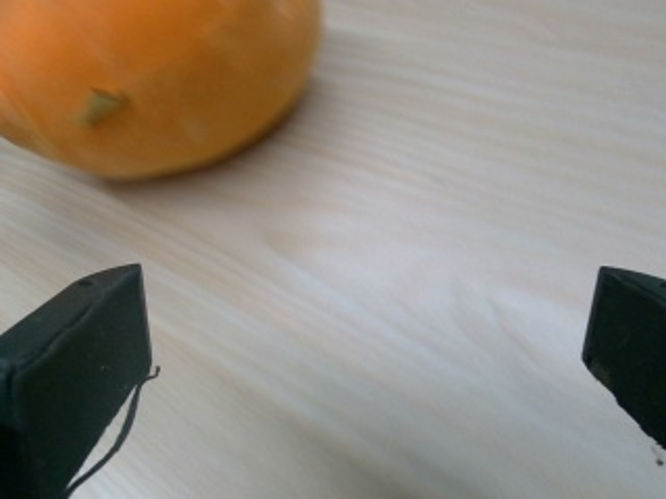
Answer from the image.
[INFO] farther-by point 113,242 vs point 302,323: 0.032 m
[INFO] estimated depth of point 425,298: 0.165 m
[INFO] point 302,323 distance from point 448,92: 0.141 m
